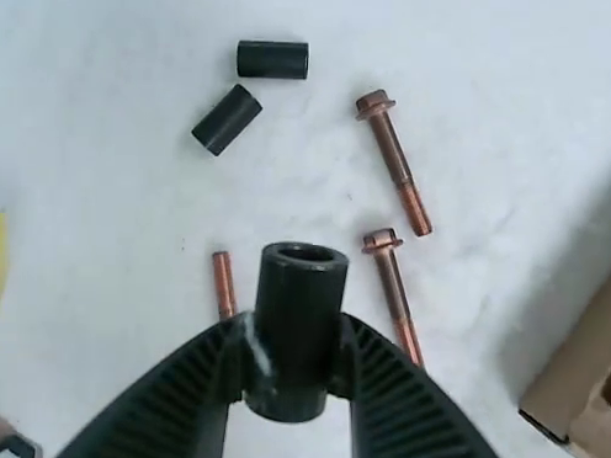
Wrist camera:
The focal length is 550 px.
Tell me the distance between the camera and the spot at pixel (x=357, y=374). Report lengths in cm. -> 11.0 cm.
Tell which is farther away: the spot at pixel (x=175, y=367) or the spot at pixel (x=57, y=31). -> The spot at pixel (x=57, y=31).
Estimate depth: the spot at pixel (x=86, y=67). Report lengths in cm. -> 27.7 cm.
Would you say the spot at pixel (x=453, y=148) lies more than 20 cm from where the camera is? Return a boolean. -> True
Please report the distance between the lens and the spot at pixel (x=288, y=72). Report lengths in cm. -> 26.3 cm.
Depth to the spot at pixel (x=10, y=358), please. Report lengths in cm. -> 28.1 cm.
Please estimate how far the spot at pixel (x=175, y=367) lies from the spot at pixel (x=86, y=67). Report lengths in cm. -> 21.4 cm.
What's the spatial distance between the spot at pixel (x=57, y=31) and the spot at pixel (x=453, y=148)? Report lengths in cm. -> 20.4 cm.
